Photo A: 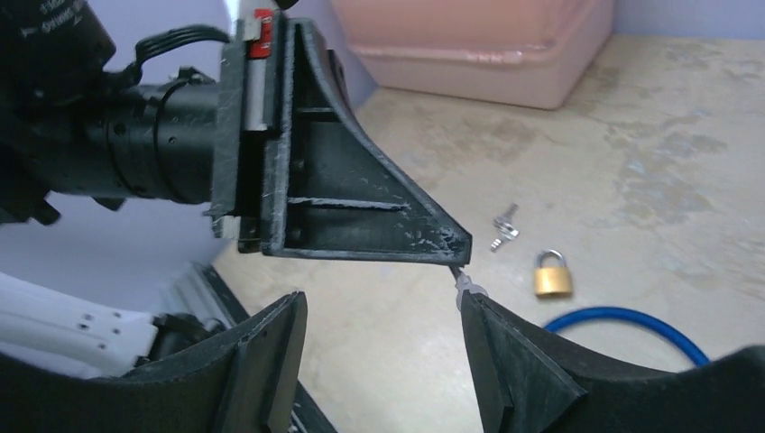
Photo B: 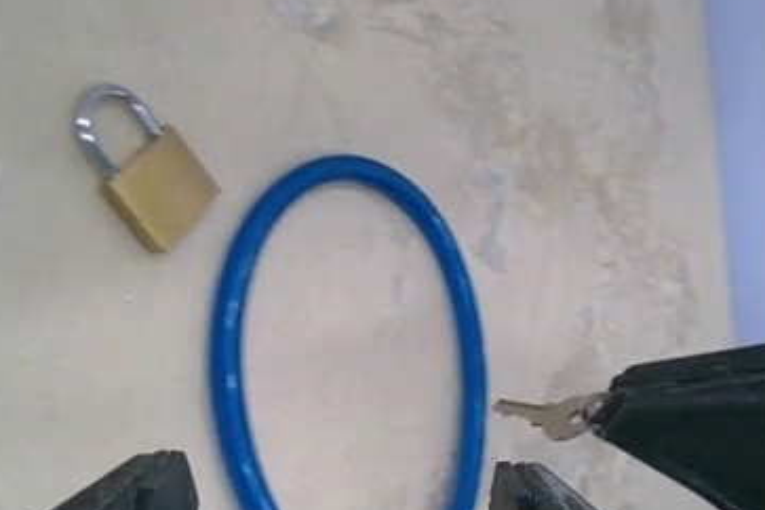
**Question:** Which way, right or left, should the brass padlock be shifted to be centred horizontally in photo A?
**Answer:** left

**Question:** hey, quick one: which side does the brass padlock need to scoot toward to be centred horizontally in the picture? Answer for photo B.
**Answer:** right

